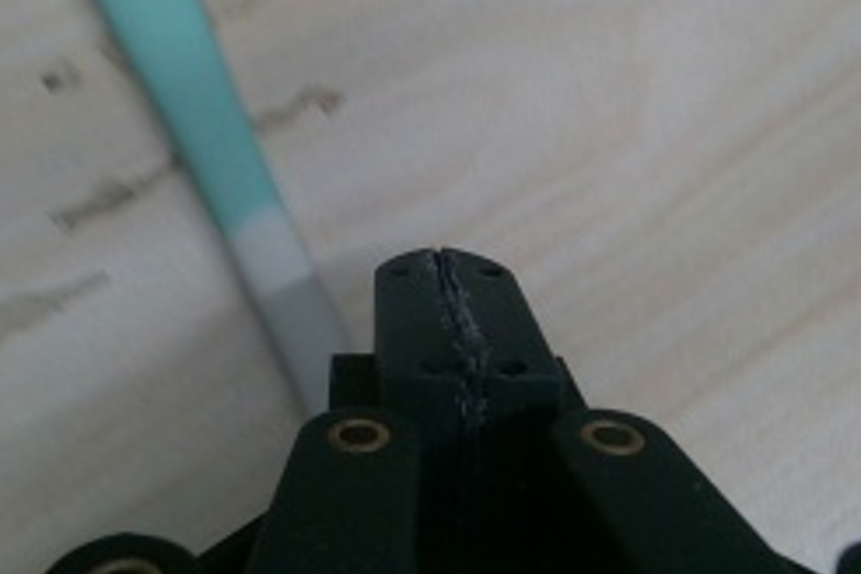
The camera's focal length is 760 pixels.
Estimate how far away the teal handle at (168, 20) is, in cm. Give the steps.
Real span ≈ 1.5 cm
Edge pixels: (121, 44), (200, 5)
Span in pixels = √((200 - 121)² + (44 - 5)²) = 88 px
Depth = focal length · real span / span in pixels = 760 · 1.5 / 88 = 13.0 cm
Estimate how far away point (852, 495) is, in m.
0.118
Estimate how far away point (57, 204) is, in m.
0.123
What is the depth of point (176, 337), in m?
0.118
